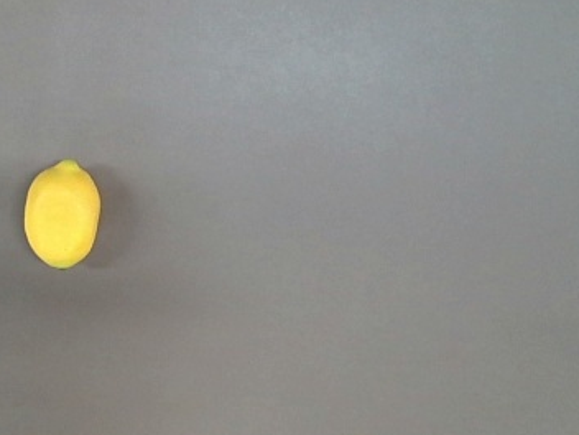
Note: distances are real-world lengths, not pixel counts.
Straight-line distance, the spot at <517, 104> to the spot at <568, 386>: 276 mm.
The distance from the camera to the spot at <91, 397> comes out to 579 mm.
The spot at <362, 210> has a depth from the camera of 587 mm.
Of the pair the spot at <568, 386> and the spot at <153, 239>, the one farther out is the spot at <568, 386>.
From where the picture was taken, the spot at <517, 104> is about 591 mm away.
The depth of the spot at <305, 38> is 552 mm.
